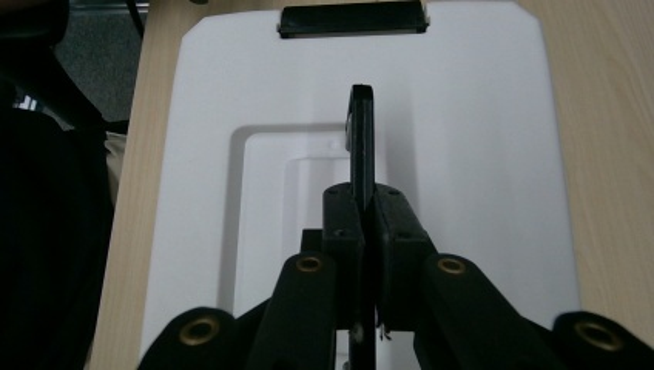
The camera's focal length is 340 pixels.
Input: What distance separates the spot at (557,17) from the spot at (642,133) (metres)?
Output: 0.142
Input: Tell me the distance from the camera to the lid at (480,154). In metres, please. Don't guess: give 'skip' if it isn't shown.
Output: 0.133
